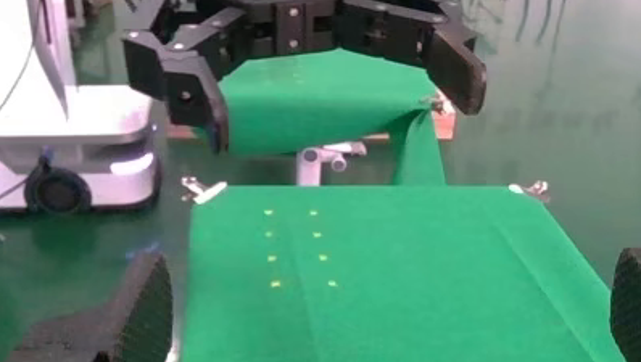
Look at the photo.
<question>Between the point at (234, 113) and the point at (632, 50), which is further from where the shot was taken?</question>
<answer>The point at (632, 50)</answer>
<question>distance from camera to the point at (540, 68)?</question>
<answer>11.0 feet</answer>
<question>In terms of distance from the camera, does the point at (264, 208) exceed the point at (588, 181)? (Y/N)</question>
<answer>N</answer>
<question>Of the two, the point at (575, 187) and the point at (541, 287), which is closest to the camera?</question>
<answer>The point at (541, 287)</answer>
